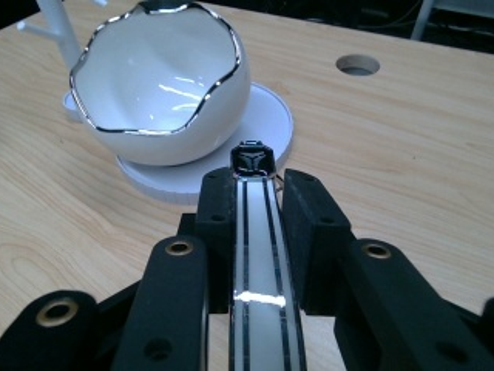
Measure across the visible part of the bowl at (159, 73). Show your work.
Physical span: about 12.7 cm
Edges: (103, 143), (225, 20)
Span in the image = sqrt((225 - 103)^2 + (143 - 20)^2) = 173 px
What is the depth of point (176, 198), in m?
0.27
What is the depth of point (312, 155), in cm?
30.0
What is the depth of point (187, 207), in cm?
27.0
